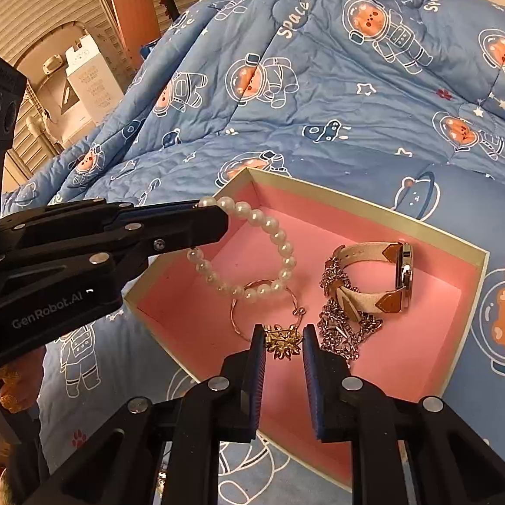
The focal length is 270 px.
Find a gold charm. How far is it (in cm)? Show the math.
Location: (282, 342)
Endpoints: (282, 328), (283, 358)
Span in pixels = √((283 - 282)² + (358 - 328)²) = 30 px
Actual span ≈ 1.4 cm
Depth = focal length · actual span / span in pixels = 270 · 1.4 / 30 = 12.6 cm
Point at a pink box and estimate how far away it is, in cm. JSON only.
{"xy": [410, 358], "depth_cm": 14.9}
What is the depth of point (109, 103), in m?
0.502
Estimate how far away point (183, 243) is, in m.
0.111
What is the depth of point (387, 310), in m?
0.150
